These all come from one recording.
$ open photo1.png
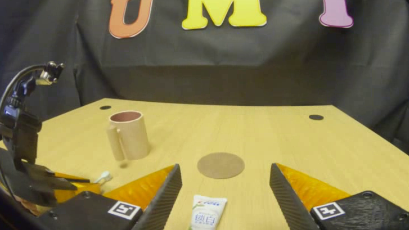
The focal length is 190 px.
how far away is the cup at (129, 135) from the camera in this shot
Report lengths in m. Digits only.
0.358
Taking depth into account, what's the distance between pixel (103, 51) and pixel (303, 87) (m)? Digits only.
1.018
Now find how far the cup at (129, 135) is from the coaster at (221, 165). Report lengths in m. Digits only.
0.199
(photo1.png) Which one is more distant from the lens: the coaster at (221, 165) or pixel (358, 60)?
pixel (358, 60)
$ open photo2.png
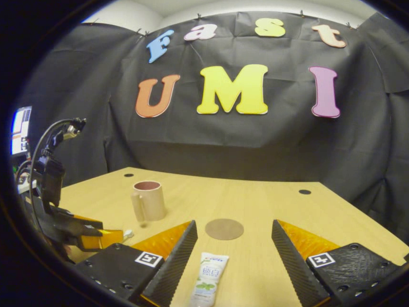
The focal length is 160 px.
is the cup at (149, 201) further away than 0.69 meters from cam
No
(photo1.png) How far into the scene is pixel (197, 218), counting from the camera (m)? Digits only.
0.210
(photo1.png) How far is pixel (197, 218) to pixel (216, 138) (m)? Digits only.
0.270
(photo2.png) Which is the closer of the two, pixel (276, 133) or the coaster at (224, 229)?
coaster at (224, 229)
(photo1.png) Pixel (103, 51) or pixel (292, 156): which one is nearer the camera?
pixel (292, 156)
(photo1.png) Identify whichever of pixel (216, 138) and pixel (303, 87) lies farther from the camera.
pixel (303, 87)
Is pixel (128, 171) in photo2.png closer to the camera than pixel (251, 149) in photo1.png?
No
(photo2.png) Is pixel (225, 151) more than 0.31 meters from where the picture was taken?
Yes
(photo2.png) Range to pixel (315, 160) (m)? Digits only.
0.573
